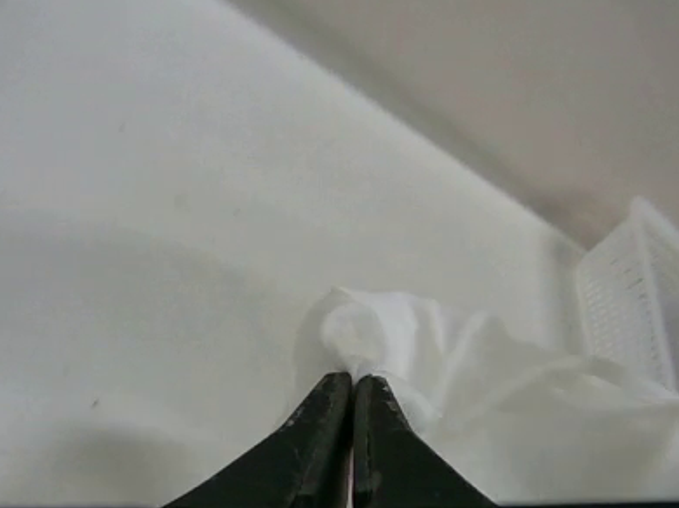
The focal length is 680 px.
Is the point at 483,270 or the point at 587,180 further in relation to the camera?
the point at 587,180

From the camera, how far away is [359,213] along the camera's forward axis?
0.579 m

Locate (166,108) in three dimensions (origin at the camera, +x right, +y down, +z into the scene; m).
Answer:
(-0.118, -0.099, 0.482)

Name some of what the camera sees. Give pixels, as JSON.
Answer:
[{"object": "fabric", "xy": [528, 392]}]

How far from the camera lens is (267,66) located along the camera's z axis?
1.899 ft

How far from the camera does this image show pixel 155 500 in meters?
0.353

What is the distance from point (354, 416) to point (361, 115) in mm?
550

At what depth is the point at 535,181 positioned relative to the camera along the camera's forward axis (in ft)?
2.620

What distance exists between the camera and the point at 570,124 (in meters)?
0.720

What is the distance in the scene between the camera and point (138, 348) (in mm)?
387

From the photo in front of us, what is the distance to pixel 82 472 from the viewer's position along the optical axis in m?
0.336

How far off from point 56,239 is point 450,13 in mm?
395

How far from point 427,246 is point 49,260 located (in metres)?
0.346

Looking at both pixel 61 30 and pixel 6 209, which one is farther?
pixel 61 30

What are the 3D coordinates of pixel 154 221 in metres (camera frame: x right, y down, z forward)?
(-0.115, -0.019, 0.434)

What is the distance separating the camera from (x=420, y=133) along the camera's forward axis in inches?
27.73

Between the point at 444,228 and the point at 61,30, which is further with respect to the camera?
the point at 444,228

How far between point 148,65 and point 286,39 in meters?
0.160
